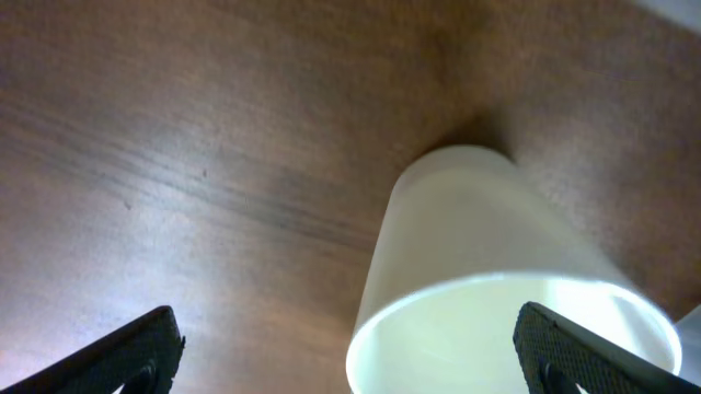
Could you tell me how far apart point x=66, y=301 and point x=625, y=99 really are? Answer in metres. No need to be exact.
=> about 0.33 m
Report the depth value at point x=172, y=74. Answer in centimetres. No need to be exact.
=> about 14 cm
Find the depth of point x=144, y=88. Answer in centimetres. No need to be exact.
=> about 15 cm
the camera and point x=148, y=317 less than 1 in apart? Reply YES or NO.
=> NO
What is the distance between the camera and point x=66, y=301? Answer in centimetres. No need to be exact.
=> about 24 cm
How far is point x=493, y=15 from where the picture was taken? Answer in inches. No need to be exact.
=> about 5 in
